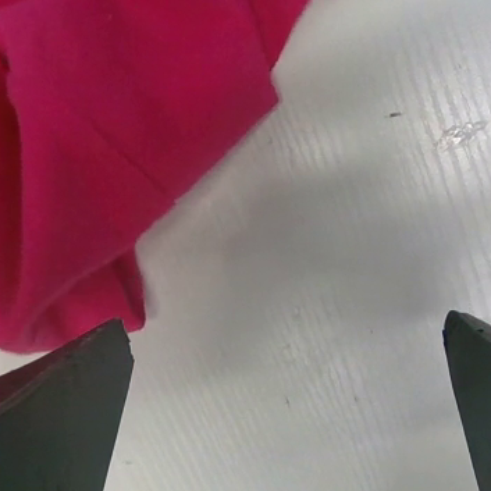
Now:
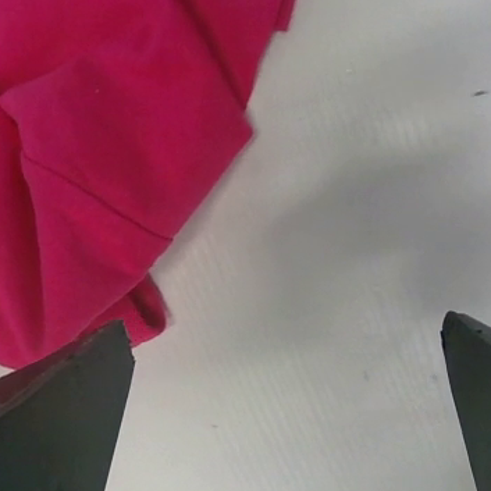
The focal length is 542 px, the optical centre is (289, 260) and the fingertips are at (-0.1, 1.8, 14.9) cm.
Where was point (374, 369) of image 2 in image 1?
[296, 394]
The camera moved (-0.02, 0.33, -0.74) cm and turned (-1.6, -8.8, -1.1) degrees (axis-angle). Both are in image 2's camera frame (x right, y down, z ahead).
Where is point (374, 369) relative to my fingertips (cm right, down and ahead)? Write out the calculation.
Match in image 1: (296, 394)
Lens distortion: small
With the camera's turn undone = (296, 394) rotated by (1.6, 8.8, 1.1) degrees = (377, 381)
Disparity in y = 381 - 369 = 12 px
Pixels from centre = 381 - 260 = 121 px
Depth = (focal length · move down - pixels from centre · move ahead) / disparity = (542 · 0.33 - 121 · (-0.74)) / 12 = (178.86 - (-89.54)) / 12 = 268.4 / 12 = 22.4 cm
Right of the camera = (x - centre x) · depth / focal length = (374 - 289) · 22.4 / 542 = 3.5 cm
Down from the camera = (y - centre y) · depth / focal length = (369 - 260) · 22.4 / 542 = 4.5 cm
From the fingertips = (right, down, depth) - fingertips = (3.5, 4.5, 22.4) - (-0.1, 1.8, 14.9) = (3.6, 2.7, 7.5) cm
If I closed now, would that point be between the fingertips? no
